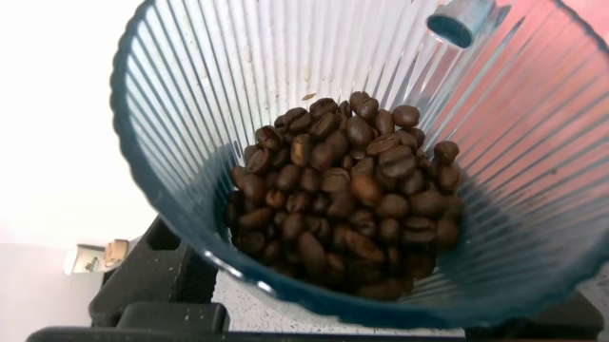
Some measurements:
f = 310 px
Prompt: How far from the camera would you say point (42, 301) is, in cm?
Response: About 92.3 centimeters.

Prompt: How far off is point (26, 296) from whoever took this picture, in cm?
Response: About 90.5 centimeters.

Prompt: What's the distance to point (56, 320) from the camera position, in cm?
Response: About 92.7 centimeters.

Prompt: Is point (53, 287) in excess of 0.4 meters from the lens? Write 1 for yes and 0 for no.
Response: 1

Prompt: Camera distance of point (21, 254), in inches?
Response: About 36.5 inches.

